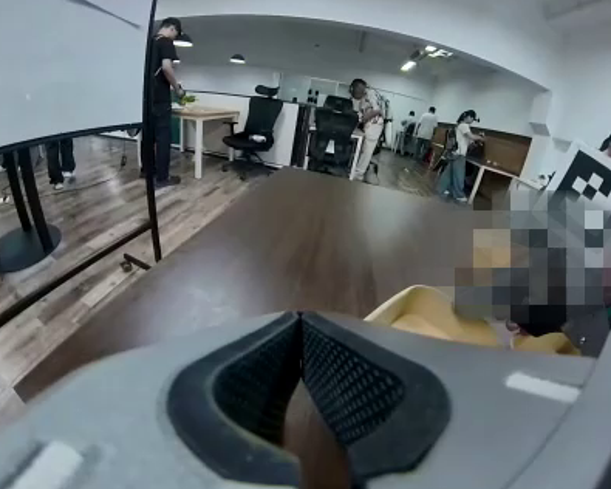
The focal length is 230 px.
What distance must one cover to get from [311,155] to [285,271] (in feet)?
8.961

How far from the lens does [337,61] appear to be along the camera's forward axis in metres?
3.857

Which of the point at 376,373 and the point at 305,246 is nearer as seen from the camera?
the point at 376,373

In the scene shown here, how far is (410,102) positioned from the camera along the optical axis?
14.263 ft

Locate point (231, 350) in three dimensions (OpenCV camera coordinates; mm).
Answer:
(-26, 38, 79)

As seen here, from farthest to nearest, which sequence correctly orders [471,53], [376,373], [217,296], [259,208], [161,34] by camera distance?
[471,53] > [161,34] > [259,208] > [217,296] > [376,373]

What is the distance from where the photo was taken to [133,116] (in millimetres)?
616

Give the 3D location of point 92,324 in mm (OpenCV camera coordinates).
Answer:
(-200, 86, 175)

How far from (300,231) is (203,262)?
173 mm

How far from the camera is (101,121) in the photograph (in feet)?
1.666

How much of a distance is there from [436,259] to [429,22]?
10.907ft

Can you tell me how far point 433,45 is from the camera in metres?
2.108

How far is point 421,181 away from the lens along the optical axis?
169.43 inches

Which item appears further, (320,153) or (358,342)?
(320,153)

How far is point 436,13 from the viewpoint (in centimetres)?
178.0

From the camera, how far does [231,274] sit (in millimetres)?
281

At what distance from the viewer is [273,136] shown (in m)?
2.745

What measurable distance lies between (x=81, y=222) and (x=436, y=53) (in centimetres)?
628.8

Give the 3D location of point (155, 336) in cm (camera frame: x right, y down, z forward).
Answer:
(-13.5, 8.9, 19.1)

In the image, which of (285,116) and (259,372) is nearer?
(259,372)

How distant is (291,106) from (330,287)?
2.987 m

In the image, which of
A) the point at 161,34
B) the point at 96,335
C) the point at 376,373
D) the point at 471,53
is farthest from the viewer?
the point at 471,53

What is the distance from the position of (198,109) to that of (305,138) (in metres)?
1.433
